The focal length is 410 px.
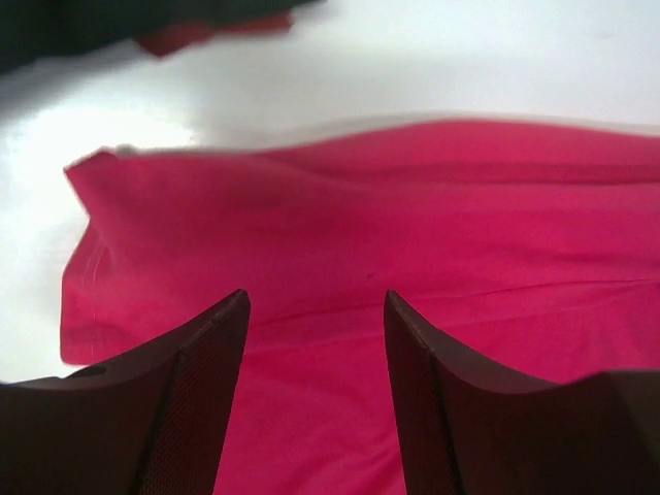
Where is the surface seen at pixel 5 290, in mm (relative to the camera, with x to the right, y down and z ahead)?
(-156, 19, 192)

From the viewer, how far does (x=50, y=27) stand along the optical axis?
13.3 centimetres

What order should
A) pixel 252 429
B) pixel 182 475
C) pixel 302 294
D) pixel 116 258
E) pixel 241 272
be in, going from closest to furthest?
pixel 182 475
pixel 116 258
pixel 241 272
pixel 302 294
pixel 252 429

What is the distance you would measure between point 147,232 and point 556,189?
21.9cm

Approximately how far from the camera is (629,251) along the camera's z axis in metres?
0.26

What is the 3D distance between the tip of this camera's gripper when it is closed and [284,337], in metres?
0.09

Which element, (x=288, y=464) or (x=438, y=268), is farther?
(x=288, y=464)

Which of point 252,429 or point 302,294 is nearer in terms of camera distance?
point 302,294

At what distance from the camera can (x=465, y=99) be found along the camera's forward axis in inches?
8.62

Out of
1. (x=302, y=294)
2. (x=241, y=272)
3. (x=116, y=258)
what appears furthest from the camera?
(x=302, y=294)

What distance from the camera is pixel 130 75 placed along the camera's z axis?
180 millimetres

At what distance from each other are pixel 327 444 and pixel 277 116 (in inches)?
7.99

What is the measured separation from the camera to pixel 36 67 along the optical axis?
0.17 metres

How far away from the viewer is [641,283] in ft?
0.90

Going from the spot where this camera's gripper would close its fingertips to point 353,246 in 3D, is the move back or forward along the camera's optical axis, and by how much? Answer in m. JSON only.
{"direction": "forward", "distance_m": 0.073}

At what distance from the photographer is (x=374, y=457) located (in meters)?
0.27

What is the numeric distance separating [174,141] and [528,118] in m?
0.19

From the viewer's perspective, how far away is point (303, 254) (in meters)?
0.21

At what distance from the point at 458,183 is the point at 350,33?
3.70 inches

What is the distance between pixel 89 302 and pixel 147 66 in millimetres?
111

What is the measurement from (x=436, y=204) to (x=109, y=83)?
17.2 centimetres

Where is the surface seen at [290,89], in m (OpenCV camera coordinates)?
(-0.019, -0.079, 0.197)

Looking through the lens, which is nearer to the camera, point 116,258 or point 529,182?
point 116,258

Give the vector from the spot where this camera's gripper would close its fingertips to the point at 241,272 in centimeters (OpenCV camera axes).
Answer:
(-3.8, -0.6, 5.3)

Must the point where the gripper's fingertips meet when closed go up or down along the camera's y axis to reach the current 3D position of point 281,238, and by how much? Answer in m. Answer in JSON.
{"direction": "up", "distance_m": 0.023}

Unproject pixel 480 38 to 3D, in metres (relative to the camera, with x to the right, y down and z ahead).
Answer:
(0.079, -0.112, 0.211)

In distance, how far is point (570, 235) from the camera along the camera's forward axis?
0.812 ft
